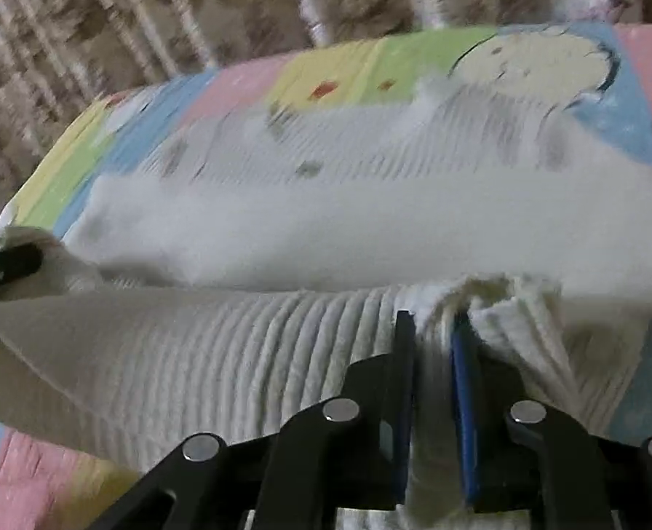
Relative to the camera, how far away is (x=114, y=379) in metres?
0.16

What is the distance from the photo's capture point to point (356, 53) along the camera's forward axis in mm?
418

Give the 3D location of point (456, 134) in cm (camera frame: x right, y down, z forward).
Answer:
(8.3, -8.4, 27.2)

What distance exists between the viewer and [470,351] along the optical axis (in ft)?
0.32

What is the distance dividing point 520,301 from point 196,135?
36.0cm

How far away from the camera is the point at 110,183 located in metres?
0.36

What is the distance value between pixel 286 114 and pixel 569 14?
16.70 inches

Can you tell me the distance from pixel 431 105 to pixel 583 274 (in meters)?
0.17

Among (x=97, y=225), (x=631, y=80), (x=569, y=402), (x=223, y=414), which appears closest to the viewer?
(x=569, y=402)

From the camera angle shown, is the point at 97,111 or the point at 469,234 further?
the point at 97,111

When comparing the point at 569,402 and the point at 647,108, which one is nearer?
the point at 569,402

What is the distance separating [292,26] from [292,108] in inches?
17.40

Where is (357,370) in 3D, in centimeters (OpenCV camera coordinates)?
(0.6, 2.3, 9.6)

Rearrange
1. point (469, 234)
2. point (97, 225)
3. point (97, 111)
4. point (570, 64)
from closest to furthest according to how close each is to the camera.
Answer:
1. point (469, 234)
2. point (570, 64)
3. point (97, 225)
4. point (97, 111)

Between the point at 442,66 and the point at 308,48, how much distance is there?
49.4 cm

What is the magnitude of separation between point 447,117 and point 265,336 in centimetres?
20.9

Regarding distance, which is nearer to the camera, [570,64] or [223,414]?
[223,414]

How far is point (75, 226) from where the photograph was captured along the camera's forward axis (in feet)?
1.16

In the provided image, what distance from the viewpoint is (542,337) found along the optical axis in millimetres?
109

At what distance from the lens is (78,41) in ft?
2.45

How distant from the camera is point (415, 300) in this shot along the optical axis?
0.12 m

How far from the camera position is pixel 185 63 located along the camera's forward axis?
2.635 ft

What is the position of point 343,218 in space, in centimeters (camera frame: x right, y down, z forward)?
(0.9, -2.6, 25.1)
